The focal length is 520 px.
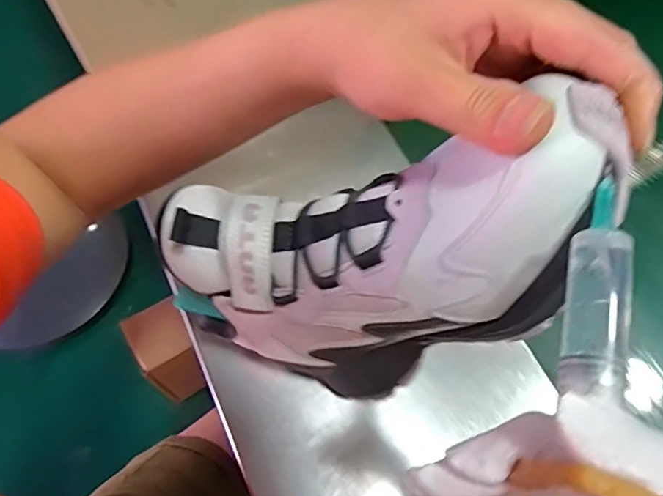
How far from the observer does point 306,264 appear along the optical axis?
0.820 ft

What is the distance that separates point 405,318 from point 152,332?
2.429 feet

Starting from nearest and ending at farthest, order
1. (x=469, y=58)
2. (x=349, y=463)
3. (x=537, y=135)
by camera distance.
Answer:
(x=537, y=135), (x=469, y=58), (x=349, y=463)

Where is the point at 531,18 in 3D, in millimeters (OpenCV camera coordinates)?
(70, -80, 183)

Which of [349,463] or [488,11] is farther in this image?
[349,463]

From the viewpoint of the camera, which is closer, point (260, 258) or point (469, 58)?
point (469, 58)

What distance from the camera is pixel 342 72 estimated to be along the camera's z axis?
215 mm

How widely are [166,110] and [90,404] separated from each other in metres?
0.748

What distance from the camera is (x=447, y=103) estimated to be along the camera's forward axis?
184mm

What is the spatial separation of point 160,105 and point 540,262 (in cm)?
19.4

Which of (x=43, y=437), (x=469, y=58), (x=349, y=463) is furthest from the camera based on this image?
(x=43, y=437)

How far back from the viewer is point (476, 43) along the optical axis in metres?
0.193

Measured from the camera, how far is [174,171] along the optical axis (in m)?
0.300

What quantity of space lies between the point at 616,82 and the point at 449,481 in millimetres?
146

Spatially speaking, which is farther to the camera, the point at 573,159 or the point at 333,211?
the point at 333,211

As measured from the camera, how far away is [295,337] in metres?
0.291

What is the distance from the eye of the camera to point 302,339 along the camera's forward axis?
0.290m

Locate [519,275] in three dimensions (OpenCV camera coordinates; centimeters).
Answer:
(7.0, 1.0, 19.6)

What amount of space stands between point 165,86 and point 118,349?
2.459ft

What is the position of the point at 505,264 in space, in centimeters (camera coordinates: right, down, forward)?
(6.4, 0.6, 19.2)

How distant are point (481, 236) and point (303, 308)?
0.345 feet

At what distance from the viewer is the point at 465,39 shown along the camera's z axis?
192 millimetres

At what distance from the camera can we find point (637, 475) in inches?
4.62
